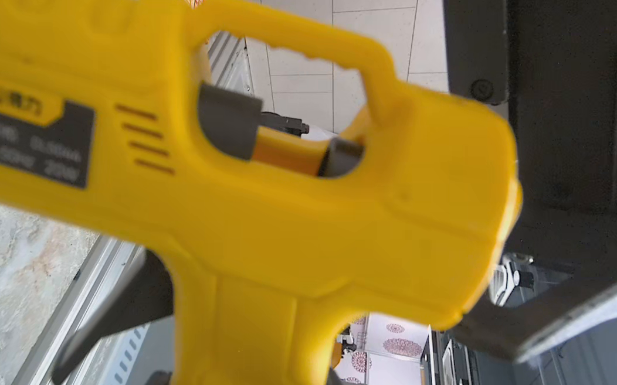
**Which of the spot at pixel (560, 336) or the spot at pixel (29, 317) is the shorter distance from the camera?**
spot at pixel (560, 336)

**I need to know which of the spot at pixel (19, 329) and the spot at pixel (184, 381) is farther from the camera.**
spot at pixel (19, 329)

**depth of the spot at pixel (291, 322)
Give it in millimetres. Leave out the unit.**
73

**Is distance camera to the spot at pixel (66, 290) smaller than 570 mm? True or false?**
True.

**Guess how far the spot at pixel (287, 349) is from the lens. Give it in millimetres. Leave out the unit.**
74

